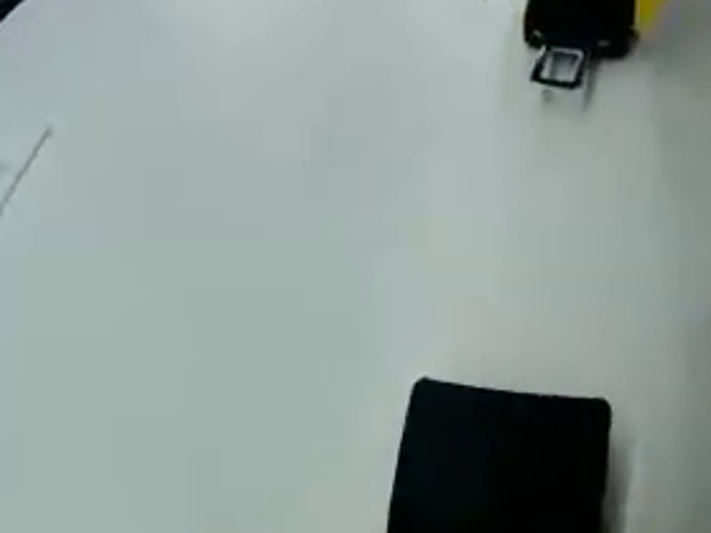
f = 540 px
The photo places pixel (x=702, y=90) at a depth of 19.1 cm.
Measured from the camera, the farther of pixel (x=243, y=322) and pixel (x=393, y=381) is pixel (x=243, y=322).
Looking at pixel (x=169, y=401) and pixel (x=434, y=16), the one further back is pixel (x=434, y=16).
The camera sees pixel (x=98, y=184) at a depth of 28.0 cm.
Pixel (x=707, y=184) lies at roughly 16.6 cm from the camera.
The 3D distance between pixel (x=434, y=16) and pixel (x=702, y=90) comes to 14.4 cm.
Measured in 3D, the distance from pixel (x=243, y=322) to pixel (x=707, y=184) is 17.8 cm.
